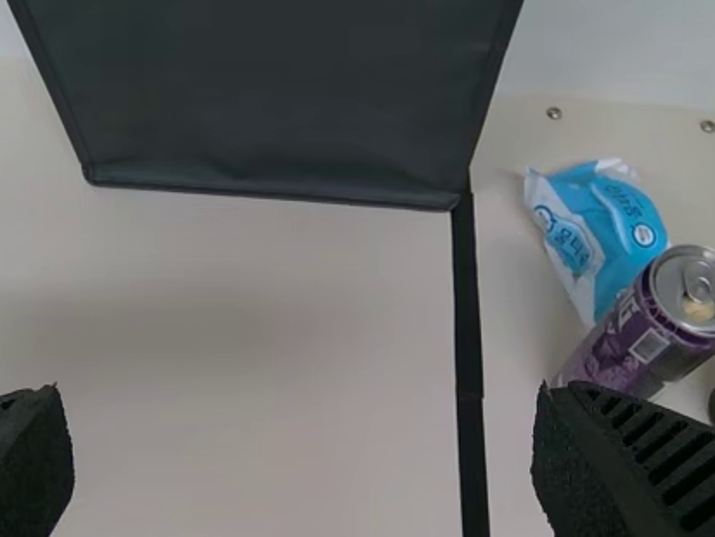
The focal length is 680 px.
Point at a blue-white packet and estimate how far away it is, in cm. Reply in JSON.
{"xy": [601, 226], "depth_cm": 47.2}
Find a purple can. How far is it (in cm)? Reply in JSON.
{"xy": [686, 307], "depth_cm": 33.9}
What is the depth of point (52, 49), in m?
0.407
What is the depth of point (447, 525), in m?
0.431
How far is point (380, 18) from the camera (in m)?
0.386
